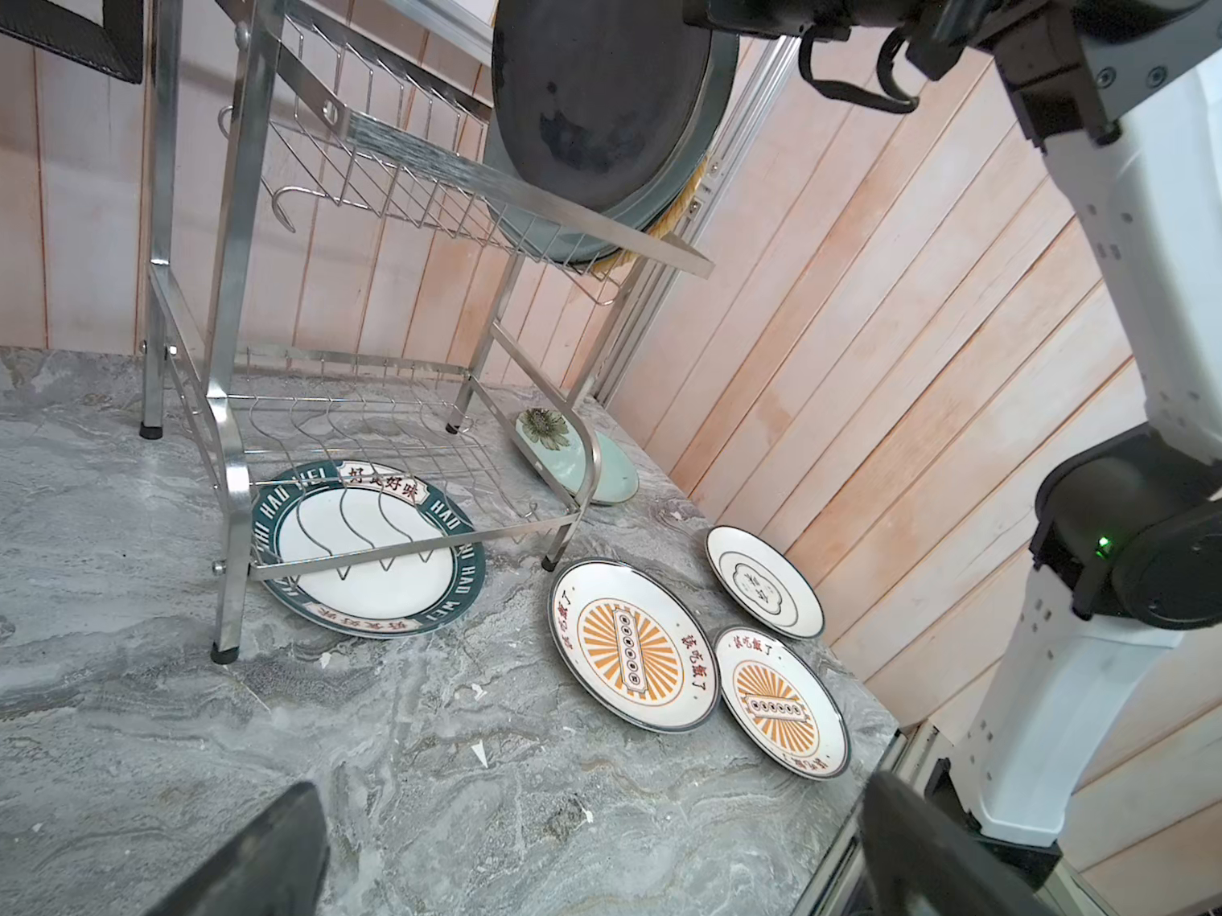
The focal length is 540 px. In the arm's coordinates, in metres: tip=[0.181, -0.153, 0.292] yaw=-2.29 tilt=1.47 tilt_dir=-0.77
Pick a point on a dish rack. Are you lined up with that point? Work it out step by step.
Dish rack: at (384, 132)
Going straight down, the gripper lands: below the picture
Offset right in the picture ≈ -0.113 m
Offset up in the picture ≈ 0.219 m
Picture right, in the arm's axes = (cos(yaw), sin(yaw)) = (cos(-2.29), sin(-2.29)) = (-0.659, -0.752)
Picture up, in the arm's axes = (-sin(yaw), cos(yaw)) = (0.752, -0.659)
Move = offset right × picture right + offset up × picture up = -0.113 × (-0.659, -0.752) + 0.219 × (0.752, -0.659) = (0.239, -0.059) m
Goal = tip + move = (0.181, -0.153) + (0.239, -0.059) = (0.420, -0.212) m
Distance to move = √(0.239² + (-0.059)²) = 0.246 m
Lined up (within 0.02 m)? 0.246 ≥ 0.02, so no
